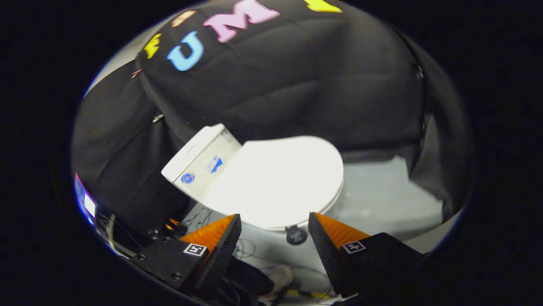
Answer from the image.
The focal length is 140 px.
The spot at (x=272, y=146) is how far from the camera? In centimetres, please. The depth is 49.8 centimetres.
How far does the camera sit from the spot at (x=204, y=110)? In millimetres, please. Around 834 millimetres.
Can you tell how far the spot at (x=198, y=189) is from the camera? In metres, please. Approximately 0.466 metres.
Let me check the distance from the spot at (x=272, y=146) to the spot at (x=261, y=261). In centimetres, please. About 63.5 centimetres apart.
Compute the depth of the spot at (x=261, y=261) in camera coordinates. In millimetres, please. 502 millimetres from the camera.
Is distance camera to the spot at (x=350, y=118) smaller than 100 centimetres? Yes.
